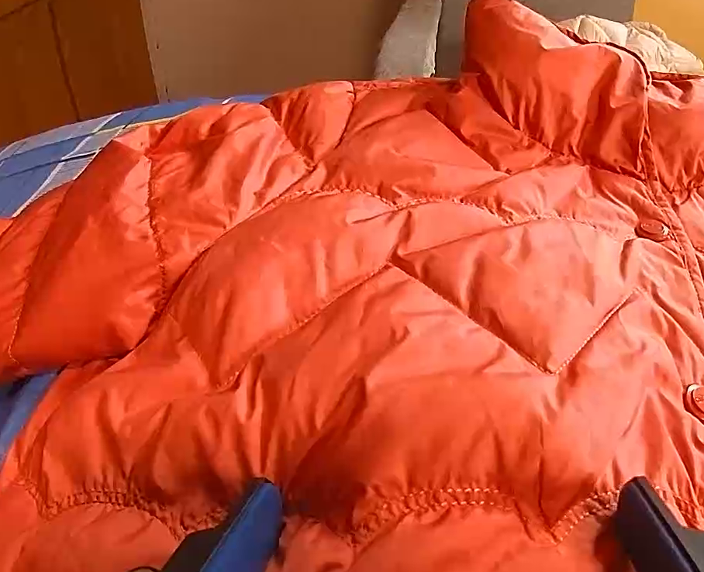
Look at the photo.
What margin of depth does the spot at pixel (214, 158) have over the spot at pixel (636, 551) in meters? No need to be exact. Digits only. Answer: 0.14
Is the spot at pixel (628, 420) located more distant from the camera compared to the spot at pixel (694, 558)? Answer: yes
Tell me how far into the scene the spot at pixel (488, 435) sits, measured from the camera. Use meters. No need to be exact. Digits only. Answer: 0.11
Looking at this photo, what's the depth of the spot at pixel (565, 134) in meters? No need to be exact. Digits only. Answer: 0.24
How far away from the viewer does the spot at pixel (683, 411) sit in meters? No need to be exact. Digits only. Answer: 0.12
